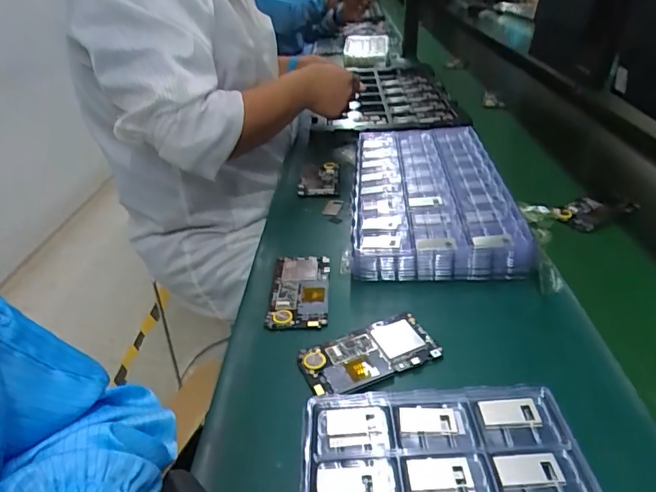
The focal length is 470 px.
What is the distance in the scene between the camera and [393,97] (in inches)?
44.65

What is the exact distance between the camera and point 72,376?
0.283 m

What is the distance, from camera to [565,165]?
124.1cm

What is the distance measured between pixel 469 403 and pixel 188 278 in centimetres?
62.8

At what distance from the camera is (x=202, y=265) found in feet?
2.836

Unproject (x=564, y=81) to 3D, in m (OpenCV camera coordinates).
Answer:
(0.532, -0.370, 1.066)

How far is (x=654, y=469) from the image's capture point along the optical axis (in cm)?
35.3

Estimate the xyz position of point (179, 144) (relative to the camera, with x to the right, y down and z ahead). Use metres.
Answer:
(-0.196, -0.135, 0.627)

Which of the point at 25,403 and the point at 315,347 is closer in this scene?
the point at 25,403

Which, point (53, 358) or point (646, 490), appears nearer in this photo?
point (53, 358)

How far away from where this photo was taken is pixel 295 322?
1.621 feet

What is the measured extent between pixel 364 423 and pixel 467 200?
351mm

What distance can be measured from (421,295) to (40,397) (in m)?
0.370

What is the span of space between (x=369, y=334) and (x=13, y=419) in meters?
0.302

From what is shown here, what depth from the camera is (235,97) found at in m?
0.665

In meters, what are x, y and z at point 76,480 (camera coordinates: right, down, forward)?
(-0.124, 0.116, 0.233)

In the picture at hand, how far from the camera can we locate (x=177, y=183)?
0.779 metres

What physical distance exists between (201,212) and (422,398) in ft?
1.818

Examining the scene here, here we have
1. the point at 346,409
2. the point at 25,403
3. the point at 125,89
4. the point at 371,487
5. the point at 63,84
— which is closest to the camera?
the point at 25,403

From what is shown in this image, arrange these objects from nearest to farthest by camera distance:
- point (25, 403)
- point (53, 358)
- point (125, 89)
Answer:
point (25, 403)
point (53, 358)
point (125, 89)

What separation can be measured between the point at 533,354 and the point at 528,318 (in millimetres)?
41

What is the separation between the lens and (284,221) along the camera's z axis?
0.691m

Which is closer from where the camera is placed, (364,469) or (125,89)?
(364,469)
